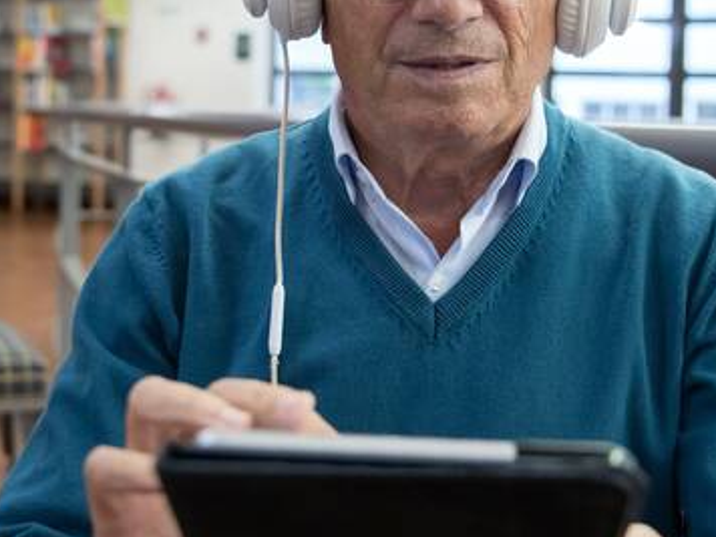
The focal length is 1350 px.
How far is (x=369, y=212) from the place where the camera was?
3.40 feet

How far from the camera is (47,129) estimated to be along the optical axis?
12318mm

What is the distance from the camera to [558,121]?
1.06 metres

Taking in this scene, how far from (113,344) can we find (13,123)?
40.4 feet

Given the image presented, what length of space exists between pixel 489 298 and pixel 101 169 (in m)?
2.54

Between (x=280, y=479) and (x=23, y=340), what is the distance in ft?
9.43

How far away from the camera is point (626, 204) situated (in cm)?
102

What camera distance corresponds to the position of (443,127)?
40.2 inches

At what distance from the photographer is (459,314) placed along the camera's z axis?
0.96 metres

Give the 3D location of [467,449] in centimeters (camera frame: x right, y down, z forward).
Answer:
(5, 8, 59)

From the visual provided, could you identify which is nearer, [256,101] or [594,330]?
[594,330]

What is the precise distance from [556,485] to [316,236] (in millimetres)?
458

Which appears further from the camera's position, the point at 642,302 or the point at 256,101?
the point at 256,101

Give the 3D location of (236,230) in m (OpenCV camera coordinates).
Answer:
(-0.09, -0.03, 1.03)

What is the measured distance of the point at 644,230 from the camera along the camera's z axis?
39.4 inches

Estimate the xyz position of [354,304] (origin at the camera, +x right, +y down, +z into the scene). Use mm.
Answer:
(-2, 26, 978)

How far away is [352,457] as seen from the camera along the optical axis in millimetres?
593

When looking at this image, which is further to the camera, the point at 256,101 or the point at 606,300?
the point at 256,101

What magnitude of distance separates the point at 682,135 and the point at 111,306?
0.56 metres

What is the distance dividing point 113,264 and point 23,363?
2276mm

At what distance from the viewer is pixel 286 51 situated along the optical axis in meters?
1.12
